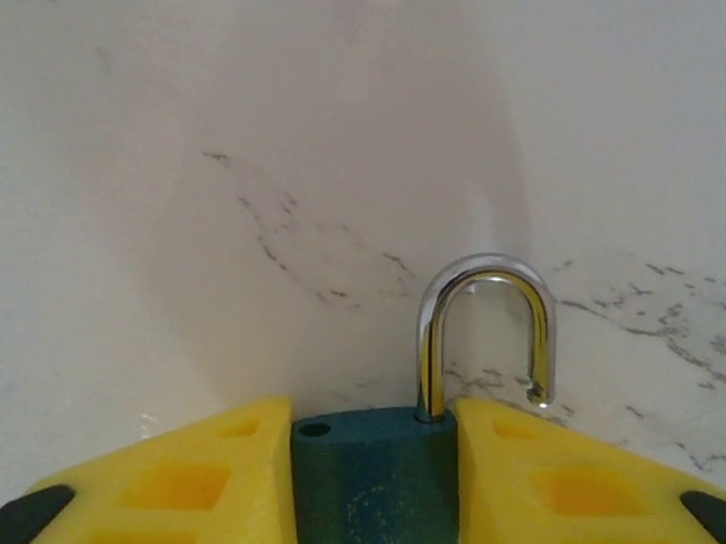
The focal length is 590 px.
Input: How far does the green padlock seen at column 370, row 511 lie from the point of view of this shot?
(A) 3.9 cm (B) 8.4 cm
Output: (B)
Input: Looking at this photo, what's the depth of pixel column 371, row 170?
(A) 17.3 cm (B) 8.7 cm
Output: (B)
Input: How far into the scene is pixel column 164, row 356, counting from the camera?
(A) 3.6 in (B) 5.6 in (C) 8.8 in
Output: (A)
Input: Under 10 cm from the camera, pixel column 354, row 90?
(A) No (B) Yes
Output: (B)
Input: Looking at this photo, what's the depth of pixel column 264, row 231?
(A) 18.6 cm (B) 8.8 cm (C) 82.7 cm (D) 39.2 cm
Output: (B)
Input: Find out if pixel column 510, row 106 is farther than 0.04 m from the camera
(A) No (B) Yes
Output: (B)
